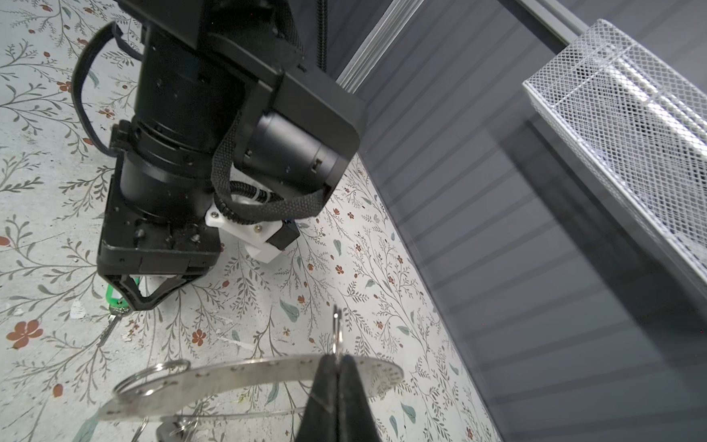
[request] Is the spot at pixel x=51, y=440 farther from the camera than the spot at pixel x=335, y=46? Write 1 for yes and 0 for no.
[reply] 0
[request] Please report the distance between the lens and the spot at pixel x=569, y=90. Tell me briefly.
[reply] 397 millimeters, roughly.
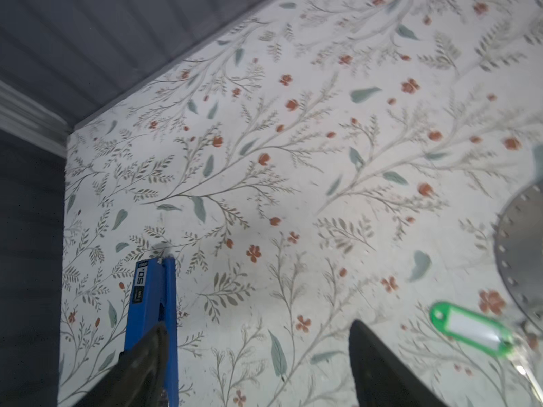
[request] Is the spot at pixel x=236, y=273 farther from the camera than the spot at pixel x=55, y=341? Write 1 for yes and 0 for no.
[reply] 0
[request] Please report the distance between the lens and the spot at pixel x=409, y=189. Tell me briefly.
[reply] 224 millimeters, roughly.
